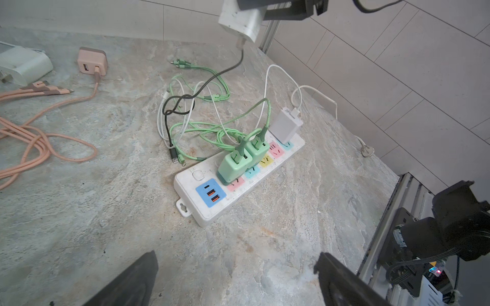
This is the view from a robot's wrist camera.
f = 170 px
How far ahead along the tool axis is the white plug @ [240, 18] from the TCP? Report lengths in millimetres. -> I'd say 225 millimetres.
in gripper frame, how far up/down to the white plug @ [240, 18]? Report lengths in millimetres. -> The up/down offset of the white plug @ [240, 18] from the tool axis, in the tool frame, is 146 millimetres up.
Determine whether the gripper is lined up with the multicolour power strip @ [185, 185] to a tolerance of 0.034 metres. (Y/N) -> N
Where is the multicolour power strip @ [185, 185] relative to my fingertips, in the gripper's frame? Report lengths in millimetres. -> It's 69 millimetres left, 48 millimetres down and 141 millimetres forward.
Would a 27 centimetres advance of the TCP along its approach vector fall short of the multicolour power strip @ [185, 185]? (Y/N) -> N
